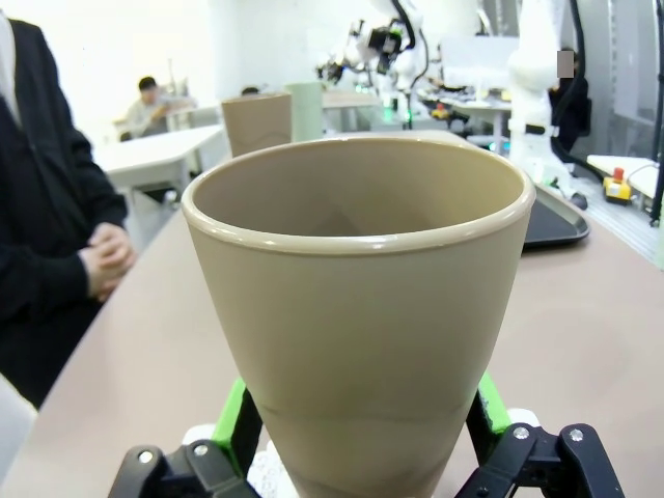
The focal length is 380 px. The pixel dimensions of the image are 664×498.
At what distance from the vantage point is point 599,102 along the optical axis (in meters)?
2.948

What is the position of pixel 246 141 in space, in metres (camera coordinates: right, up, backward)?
(-0.100, 0.130, -0.414)

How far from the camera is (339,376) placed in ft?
0.237

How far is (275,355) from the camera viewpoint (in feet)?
0.242

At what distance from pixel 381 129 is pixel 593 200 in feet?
4.955

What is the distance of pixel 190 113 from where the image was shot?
325.7 cm

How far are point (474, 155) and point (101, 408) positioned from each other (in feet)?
0.886

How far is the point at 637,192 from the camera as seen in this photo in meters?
0.856

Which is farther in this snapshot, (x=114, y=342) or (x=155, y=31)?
(x=155, y=31)

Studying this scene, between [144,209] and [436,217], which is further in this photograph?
[144,209]

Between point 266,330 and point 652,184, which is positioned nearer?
point 266,330

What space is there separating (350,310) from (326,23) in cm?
505.9

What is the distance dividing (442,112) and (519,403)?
2.315 metres

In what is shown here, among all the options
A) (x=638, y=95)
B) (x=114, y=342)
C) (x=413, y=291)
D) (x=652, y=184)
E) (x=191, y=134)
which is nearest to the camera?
(x=413, y=291)

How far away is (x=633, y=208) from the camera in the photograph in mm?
837

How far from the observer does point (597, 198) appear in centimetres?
90.5

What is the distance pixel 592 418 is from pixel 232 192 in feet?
0.780

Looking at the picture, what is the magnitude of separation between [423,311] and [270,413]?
0.052 metres

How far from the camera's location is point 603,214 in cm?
80.2

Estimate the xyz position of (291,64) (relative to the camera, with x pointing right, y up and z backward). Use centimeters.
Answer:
(-54.2, 242.2, -440.2)

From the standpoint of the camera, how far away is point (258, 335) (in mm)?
73

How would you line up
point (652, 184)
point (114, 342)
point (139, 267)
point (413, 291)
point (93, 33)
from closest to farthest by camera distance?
point (413, 291)
point (114, 342)
point (139, 267)
point (652, 184)
point (93, 33)

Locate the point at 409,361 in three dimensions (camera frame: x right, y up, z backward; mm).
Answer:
(15, -21, -71)
